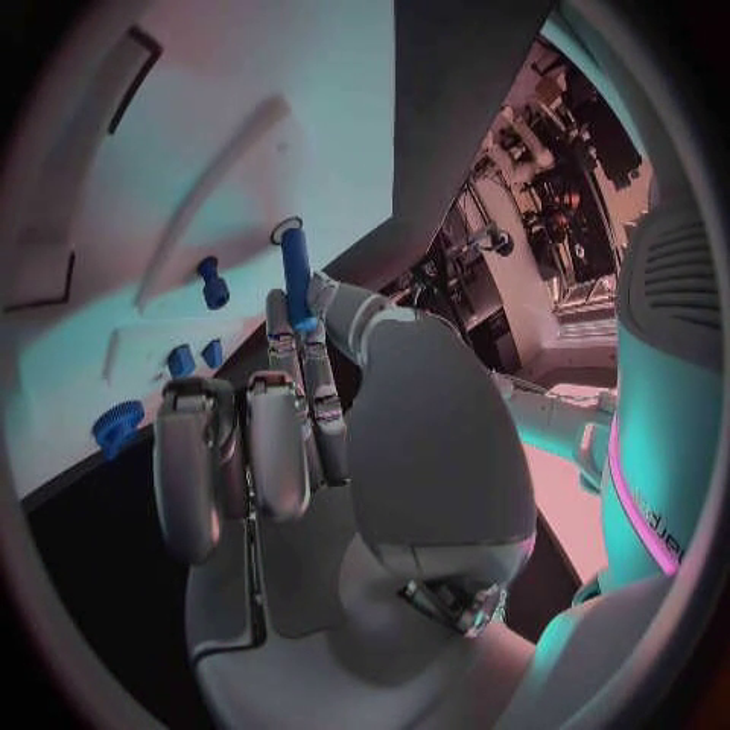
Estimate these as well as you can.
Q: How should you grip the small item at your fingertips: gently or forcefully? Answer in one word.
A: Gently
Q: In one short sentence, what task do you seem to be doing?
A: I seem to be picking up or placing small blue parts on a pale surface with a robotic hand.
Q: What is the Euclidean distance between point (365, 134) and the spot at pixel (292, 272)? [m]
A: Around 0.078m
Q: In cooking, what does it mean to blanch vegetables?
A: Boil briefly, then cool in ice water
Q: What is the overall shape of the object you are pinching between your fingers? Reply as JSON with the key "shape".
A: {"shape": "cylinder"}
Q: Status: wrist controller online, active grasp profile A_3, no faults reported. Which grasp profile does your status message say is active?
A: Grasp profile A_3
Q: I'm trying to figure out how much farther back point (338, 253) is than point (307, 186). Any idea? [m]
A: Around 0.111m
